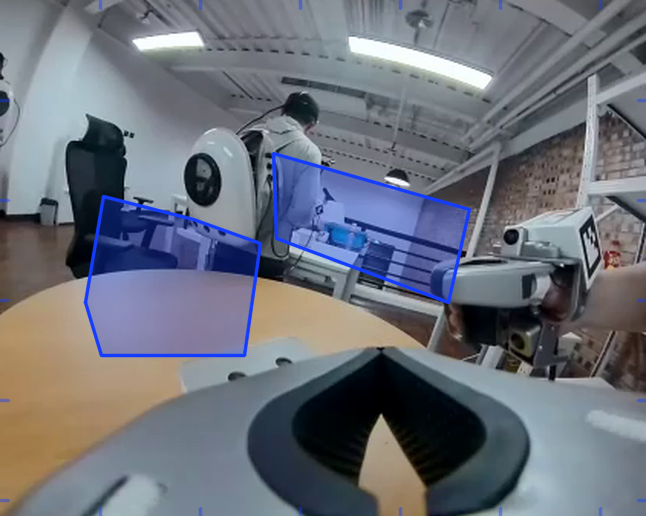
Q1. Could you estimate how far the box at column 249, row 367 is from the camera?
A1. The camera is 0.38 metres from the box at column 249, row 367.

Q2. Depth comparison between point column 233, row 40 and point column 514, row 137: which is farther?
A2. The more distant is point column 233, row 40.

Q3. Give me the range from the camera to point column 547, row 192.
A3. Maybe 1.55 metres.

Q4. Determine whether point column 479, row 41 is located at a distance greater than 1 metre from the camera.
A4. yes

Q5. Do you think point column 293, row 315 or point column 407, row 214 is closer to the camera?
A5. Point column 293, row 315, I think.

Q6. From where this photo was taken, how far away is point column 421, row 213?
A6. 5.59 metres from the camera.

